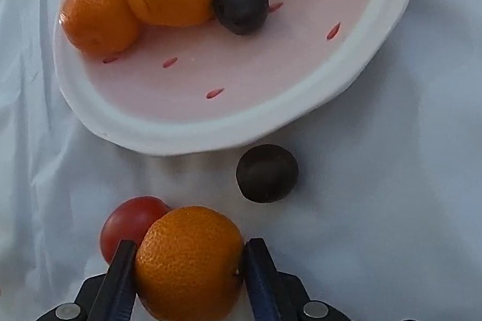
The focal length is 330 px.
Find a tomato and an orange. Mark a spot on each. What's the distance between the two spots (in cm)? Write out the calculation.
Tomato: at (134, 215), depth ≈ 14.1 cm
Orange: at (188, 281), depth ≈ 9.9 cm
Difference in the image plane ≈ 2.8 cm
Depth difference = 14.1 − 9.9 = 4.2 cm
Straight-line distance = √(difference in the image plane² + depth difference²) = √(2.8² + 4.2²) = 5.0 cm
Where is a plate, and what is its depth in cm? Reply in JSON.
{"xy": [188, 89], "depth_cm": 15.3}
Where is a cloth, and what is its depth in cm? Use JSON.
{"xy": [466, 188], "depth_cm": 7.8}
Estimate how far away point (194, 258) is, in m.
0.10
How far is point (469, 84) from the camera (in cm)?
8.0
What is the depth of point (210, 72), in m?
0.15
